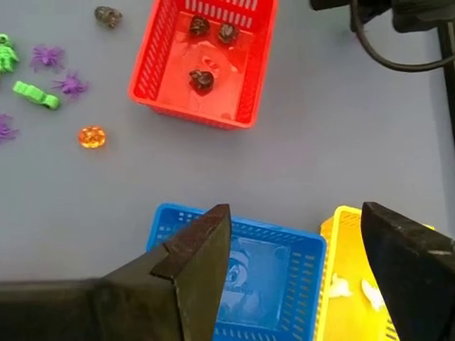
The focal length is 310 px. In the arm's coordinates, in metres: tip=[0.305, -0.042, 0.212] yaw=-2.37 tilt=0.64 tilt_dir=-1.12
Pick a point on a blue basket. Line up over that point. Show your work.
Blue basket: pixel (249, 275)
Where the gripper would land: (226, 236)
Gap right in the picture ≈ 0.025 m
Gap up in the picture ≈ -0.039 m
Picture right, in the arm's axes = (cos(yaw), sin(yaw)) = (cos(-2.37), sin(-2.37)) = (-0.717, -0.697)
Picture up, in the arm's axes = (-sin(yaw), cos(yaw)) = (0.697, -0.717)
Move = gap right × picture right + gap up × picture up = 0.025 × (-0.717, -0.697) + (-0.039) × (0.697, -0.717) = (-0.045, 0.011) m
Goal = tip + move = (0.305, -0.042) + (-0.045, 0.011) = (0.260, -0.031) m
Distance to move = √((-0.045)² + 0.011²) = 0.046 m
Lined up to begin with (within 0.02 m)? 0.046 ≥ 0.02, so no
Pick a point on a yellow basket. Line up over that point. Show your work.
Yellow basket: pixel (349, 268)
Where the gripper would land: (226, 236)
Gap right in the picture ≈ 0.138 m
Gap up in the picture ≈ -0.033 m
Picture right, in the arm's axes = (cos(yaw), sin(yaw)) = (cos(-2.37), sin(-2.37)) = (-0.717, -0.697)
Picture up, in the arm's axes = (-sin(yaw), cos(yaw)) = (0.697, -0.717)
Move = gap right × picture right + gap up × picture up = 0.138 × (-0.717, -0.697) + (-0.033) × (0.697, -0.717) = (-0.122, -0.073) m
Goal = tip + move = (0.305, -0.042) + (-0.122, -0.073) = (0.183, -0.115) m
Distance to move = √((-0.122)² + (-0.073)²) = 0.142 m
Lined up to begin with (within 0.02 m)? 0.142 ≥ 0.02, so no
